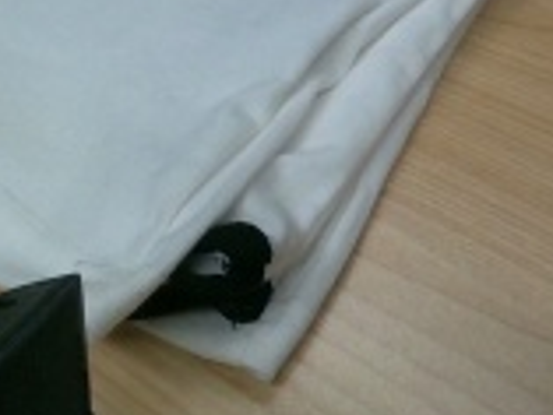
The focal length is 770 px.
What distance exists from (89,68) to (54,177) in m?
0.036

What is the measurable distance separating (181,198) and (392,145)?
6.1cm

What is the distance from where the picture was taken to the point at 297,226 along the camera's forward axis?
0.559 feet

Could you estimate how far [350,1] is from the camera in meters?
0.205

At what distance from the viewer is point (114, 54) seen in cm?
20.4

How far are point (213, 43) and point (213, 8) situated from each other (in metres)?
0.015

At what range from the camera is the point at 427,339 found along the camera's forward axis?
0.543 ft

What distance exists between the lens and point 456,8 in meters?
0.214

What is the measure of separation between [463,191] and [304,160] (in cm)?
4.2

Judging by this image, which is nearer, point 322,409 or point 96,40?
point 322,409

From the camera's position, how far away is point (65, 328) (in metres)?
0.092

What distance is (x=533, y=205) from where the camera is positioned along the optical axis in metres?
0.187

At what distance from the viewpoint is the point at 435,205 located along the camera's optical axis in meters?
0.189

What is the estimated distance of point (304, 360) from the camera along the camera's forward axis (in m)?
0.165

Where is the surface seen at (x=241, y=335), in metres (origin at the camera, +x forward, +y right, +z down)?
(0.163, -0.007, 0.028)

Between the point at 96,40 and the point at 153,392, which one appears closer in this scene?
the point at 153,392

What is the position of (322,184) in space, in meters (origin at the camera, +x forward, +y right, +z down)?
(0.179, 0.011, -0.005)

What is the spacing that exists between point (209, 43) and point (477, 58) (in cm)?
7.8

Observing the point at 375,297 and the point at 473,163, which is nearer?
the point at 375,297

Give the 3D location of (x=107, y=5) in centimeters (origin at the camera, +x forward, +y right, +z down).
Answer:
(21.9, -4.6, -5.6)

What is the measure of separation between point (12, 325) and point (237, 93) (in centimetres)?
11.5
